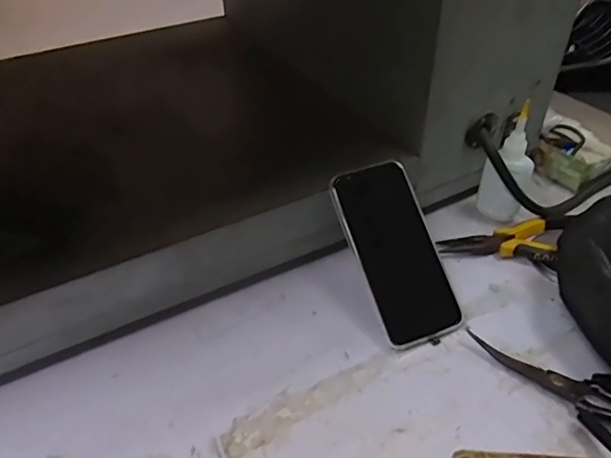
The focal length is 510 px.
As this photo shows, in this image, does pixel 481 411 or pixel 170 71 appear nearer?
pixel 481 411

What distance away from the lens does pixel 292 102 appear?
611 millimetres

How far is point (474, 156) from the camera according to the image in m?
0.556

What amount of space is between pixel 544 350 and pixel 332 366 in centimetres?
18.0

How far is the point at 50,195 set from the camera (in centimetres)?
46.8

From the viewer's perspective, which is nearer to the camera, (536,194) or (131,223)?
(131,223)

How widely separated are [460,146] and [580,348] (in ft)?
0.732

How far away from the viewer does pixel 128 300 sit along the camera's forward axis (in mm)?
442

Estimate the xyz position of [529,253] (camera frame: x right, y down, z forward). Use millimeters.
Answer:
(223, 24, 517)

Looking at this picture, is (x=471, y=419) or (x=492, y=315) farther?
(x=492, y=315)

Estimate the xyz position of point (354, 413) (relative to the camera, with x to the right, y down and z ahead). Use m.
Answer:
(0.038, 0.145, 0.405)

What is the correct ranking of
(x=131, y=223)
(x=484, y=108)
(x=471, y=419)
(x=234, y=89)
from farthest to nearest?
(x=234, y=89) > (x=484, y=108) > (x=131, y=223) > (x=471, y=419)

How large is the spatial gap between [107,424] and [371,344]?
22.4 cm

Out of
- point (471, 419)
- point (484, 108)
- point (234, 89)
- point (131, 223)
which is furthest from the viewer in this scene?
point (234, 89)

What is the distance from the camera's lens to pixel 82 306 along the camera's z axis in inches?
16.69

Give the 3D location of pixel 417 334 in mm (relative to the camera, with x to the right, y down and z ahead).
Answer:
(96, 91, 446)

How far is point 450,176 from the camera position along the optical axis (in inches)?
21.82

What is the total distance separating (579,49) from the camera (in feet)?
3.335

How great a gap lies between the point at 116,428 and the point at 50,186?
23.0cm

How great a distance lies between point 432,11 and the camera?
0.440 m

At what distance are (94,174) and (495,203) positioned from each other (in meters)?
0.420

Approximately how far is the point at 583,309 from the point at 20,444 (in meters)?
0.455

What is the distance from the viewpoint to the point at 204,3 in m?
0.788
